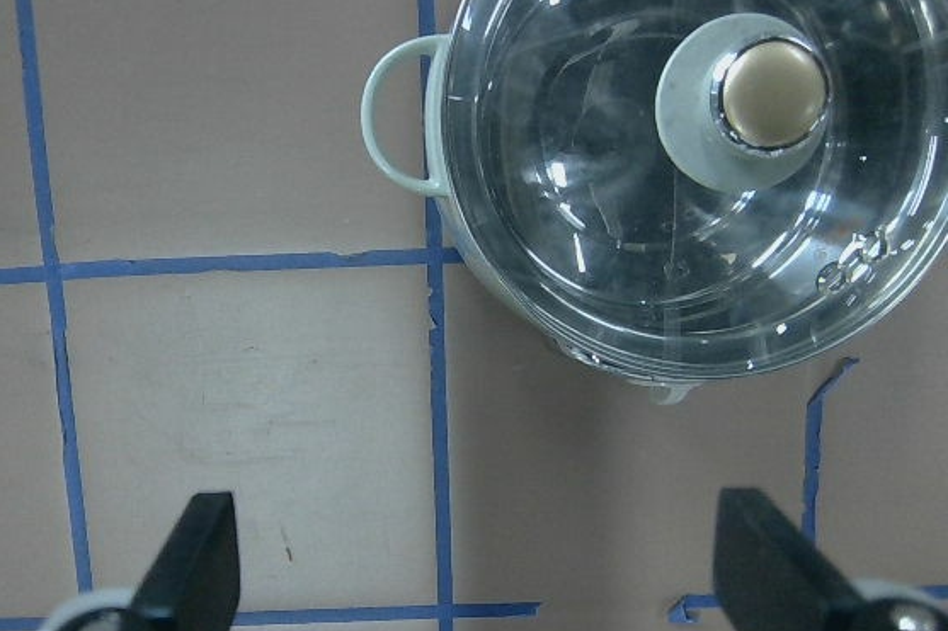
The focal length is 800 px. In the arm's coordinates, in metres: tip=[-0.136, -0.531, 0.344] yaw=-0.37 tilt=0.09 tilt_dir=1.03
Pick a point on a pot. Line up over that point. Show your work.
Pot: at (685, 123)
Where the gripper would land: (441, 316)
Offset right in the image ≈ 0.093 m
Offset up in the image ≈ 0.095 m
Image right, in the arm's axes = (cos(yaw), sin(yaw)) = (cos(-0.37), sin(-0.37)) = (0.932, -0.362)
Image up, in the arm's axes = (-sin(yaw), cos(yaw)) = (0.362, 0.932)
Move = offset right * image right + offset up * image up = 0.093 * (0.932, -0.362) + 0.095 * (0.362, 0.932) = (0.121, 0.055) m
Target = tip + move = (-0.136, -0.531) + (0.121, 0.055) = (-0.015, -0.476) m
Distance to move = sqrt(0.121^2 + 0.055^2) = 0.133 m
Lined up to begin with (within 0.02 m)? 0.133 >= 0.02, so no
